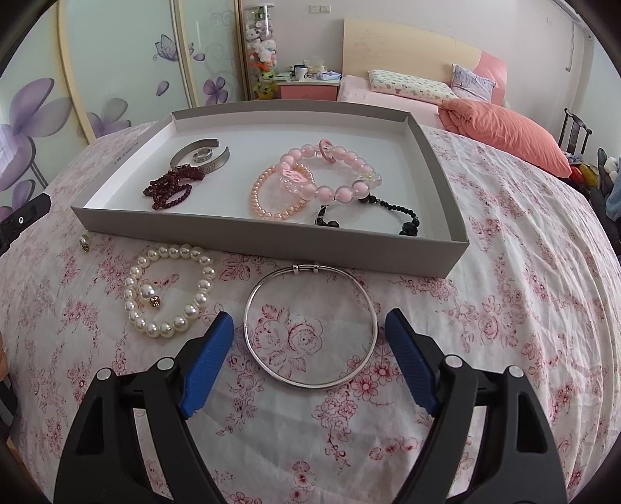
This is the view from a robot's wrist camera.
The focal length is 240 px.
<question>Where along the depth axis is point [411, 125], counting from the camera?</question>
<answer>223 millimetres</answer>
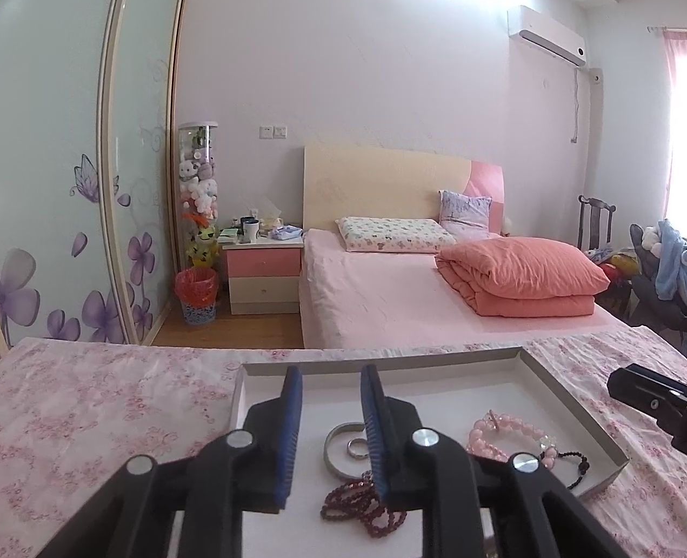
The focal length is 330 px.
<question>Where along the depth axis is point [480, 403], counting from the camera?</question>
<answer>311 millimetres</answer>
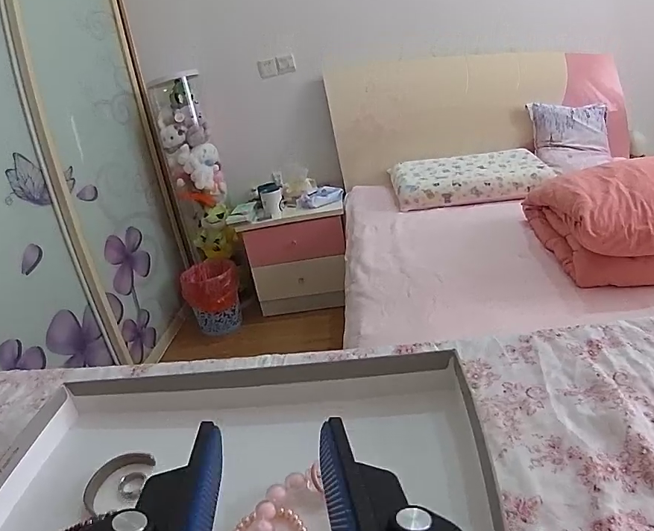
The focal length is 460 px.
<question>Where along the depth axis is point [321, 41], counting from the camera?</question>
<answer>1979 millimetres</answer>
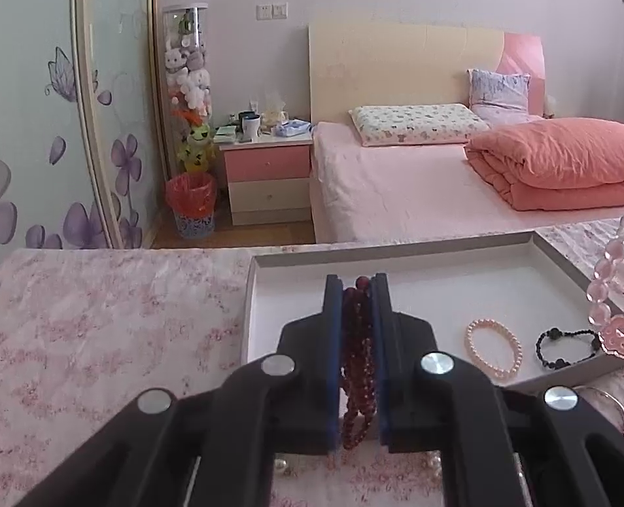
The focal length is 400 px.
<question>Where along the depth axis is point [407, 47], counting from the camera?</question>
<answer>1975 millimetres</answer>
